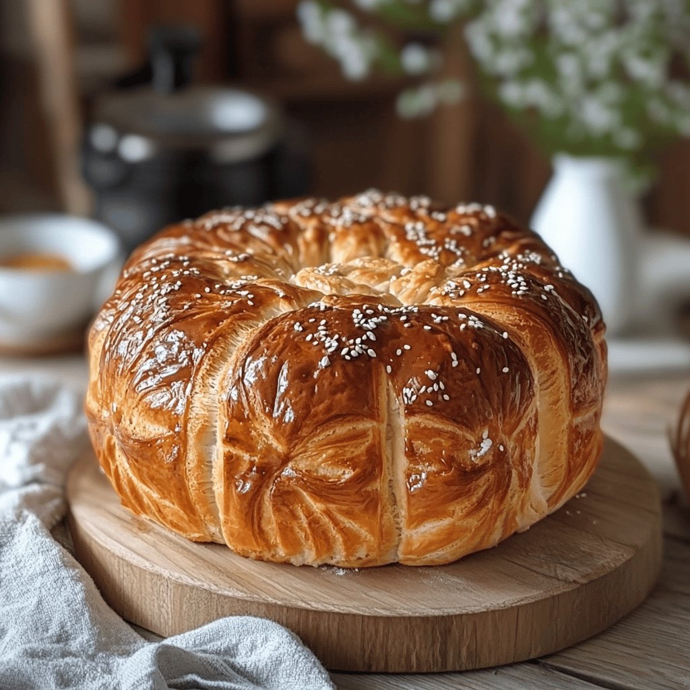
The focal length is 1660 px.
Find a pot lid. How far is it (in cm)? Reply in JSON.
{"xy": [184, 110], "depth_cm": 147.4}
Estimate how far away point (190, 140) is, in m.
1.411
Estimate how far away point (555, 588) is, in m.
0.935
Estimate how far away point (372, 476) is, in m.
0.919
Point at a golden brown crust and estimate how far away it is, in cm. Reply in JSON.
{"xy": [348, 381], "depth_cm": 91.3}
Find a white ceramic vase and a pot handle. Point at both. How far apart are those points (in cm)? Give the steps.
White ceramic vase: pixel (594, 232), depth ≈ 128.7 cm
Pot handle: pixel (172, 56), depth ≈ 140.6 cm
Difference in the image plane ≈ 37.5 cm
Depth difference = 140.6 − 128.7 = 11.9 cm
Distance = √(difference in the image plane² + depth difference²) = √(37.5² + 11.9²) = 39.3 cm
